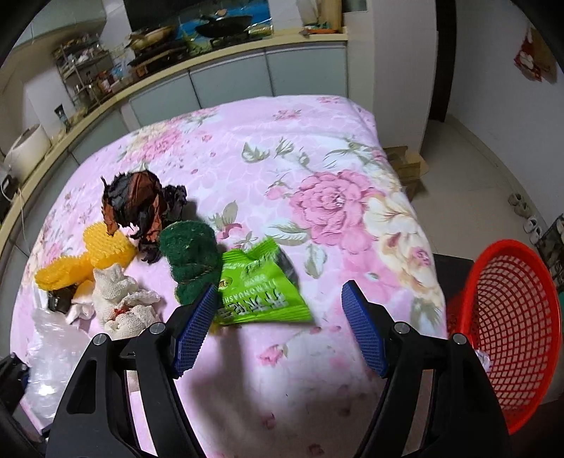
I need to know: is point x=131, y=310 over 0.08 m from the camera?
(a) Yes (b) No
(a) Yes
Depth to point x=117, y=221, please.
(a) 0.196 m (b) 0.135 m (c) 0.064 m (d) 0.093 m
(b) 0.135 m
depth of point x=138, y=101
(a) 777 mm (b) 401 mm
(a) 777 mm
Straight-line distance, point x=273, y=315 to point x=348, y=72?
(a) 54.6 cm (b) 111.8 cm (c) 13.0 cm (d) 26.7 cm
(b) 111.8 cm
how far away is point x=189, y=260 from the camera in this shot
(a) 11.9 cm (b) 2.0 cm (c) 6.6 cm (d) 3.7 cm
(a) 11.9 cm
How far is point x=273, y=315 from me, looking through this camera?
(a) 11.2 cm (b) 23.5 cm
(a) 11.2 cm
